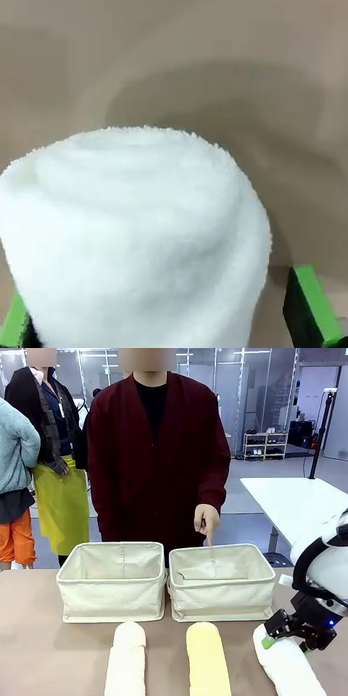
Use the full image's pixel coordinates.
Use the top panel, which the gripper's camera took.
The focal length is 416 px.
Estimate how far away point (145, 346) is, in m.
0.102
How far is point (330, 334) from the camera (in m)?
0.100
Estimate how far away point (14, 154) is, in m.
0.196
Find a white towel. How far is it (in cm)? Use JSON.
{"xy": [136, 259], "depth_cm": 9.3}
